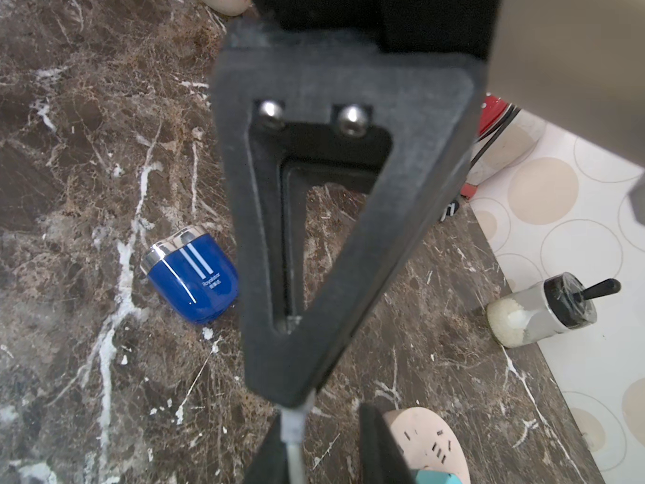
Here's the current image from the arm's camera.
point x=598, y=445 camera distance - 46 centimeters
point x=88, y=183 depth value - 27 centimeters
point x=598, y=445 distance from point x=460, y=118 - 63 centimeters
